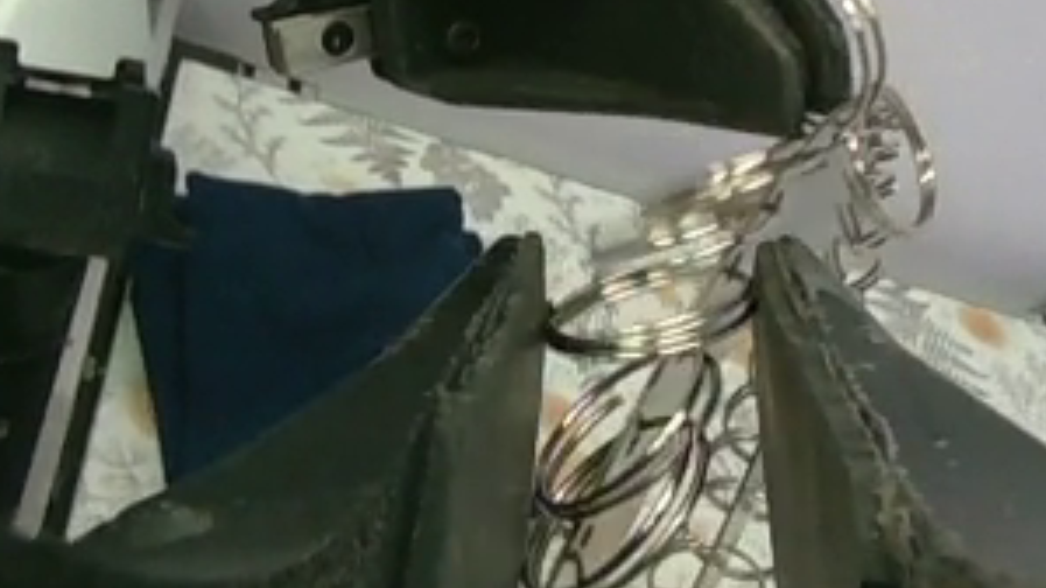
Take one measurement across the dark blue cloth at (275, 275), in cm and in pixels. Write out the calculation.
True size ≈ 16.3 cm
Endpoints: (144, 356), (415, 189)
Size in pixels = √((415 − 144)² + (356 − 189)²) = 318 px
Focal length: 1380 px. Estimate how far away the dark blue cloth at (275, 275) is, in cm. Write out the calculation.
Distance from the camera = focal length × true size ÷ size in pixels = 1380 × 16.3 ÷ 318 = 70.7 cm
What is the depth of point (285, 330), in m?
0.64
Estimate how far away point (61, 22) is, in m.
0.50
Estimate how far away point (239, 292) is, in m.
0.64
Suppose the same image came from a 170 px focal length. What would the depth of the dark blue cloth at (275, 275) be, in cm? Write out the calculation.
Distance from the camera = focal length × true size ÷ size in pixels = 170 × 16.3 ÷ 318 = 8.7 cm
